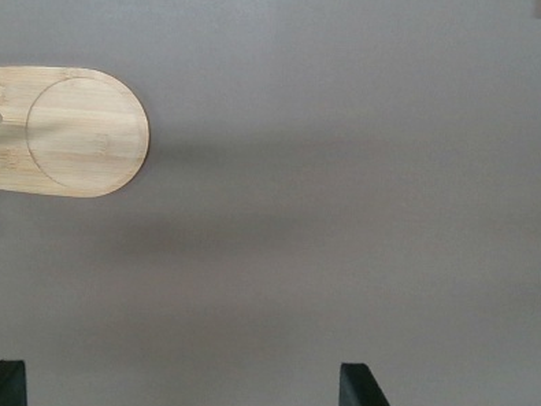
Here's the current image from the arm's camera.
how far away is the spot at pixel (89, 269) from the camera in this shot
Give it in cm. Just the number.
59
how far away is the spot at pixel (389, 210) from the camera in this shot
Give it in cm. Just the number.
61
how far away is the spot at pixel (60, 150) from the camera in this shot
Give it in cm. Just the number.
54
